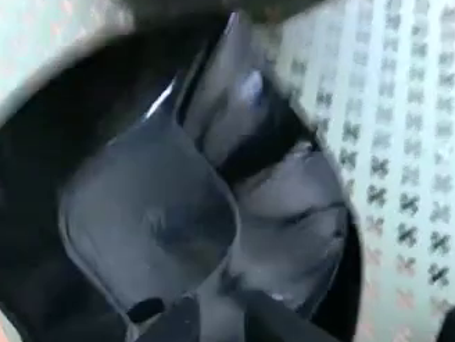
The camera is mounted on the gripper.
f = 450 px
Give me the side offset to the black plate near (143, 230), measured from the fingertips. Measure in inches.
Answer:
0.8 in left
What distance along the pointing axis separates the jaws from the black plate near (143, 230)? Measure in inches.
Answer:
0.9 in
